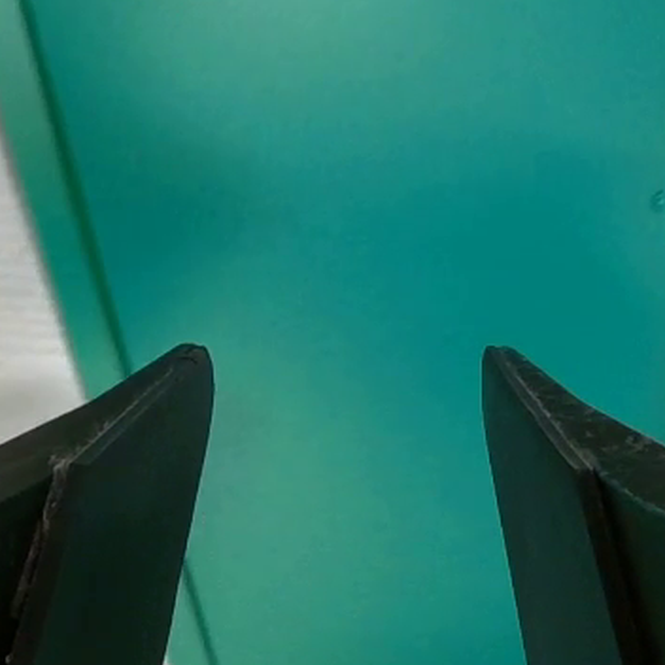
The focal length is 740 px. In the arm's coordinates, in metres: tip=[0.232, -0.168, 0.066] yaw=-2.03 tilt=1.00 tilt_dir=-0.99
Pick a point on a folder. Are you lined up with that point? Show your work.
Folder: pixel (369, 138)
Spot straight below the gripper: (216, 330)
Offset right in the picture: about 0.049 m
Offset up in the picture: about 0.053 m
Picture right, in the arm's axes = (cos(yaw), sin(yaw)) = (cos(-2.03), sin(-2.03)) = (-0.443, -0.896)
Picture up, in the arm's axes = (-sin(yaw), cos(yaw)) = (0.896, -0.443)
Move = offset right * picture right + offset up * picture up = 0.049 * (-0.443, -0.896) + 0.053 * (0.896, -0.443) = (0.026, -0.067) m
New position = tip + move = (0.232, -0.168) + (0.026, -0.067) = (0.258, -0.235) m
Length of the move = sqrt(0.026^2 + (-0.067)^2) = 0.072 m
Lined up (within 0.02 m)? 0.072 >= 0.02, so no
